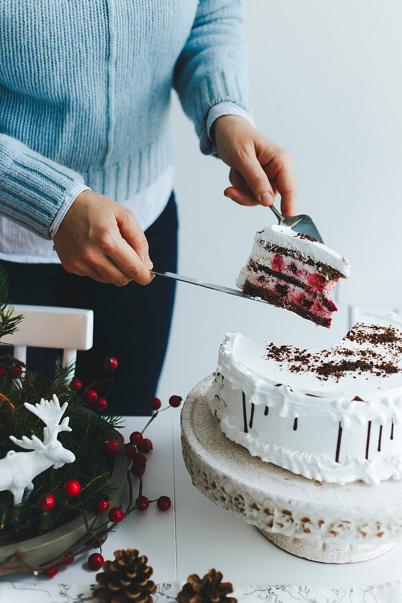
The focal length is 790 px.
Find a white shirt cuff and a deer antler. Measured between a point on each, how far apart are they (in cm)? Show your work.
White shirt cuff: pixel (214, 115), depth: about 110.3 cm
Deer antler: pixel (51, 421), depth: about 81.1 cm
Gap across the image: about 42.2 cm
Depth gap = 110.3 - 81.1 = 29.2 cm
Total distance = sqrt(gap across the image^2 + depth gap^2) = sqrt(42.2^2 + 29.2^2) = 51.3 cm
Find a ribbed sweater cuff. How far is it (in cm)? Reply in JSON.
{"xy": [218, 95], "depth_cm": 111.7}
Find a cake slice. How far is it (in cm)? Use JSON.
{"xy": [294, 272], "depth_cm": 94.5}
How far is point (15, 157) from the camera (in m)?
0.952
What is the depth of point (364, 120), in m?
1.548
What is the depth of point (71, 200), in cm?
93.0
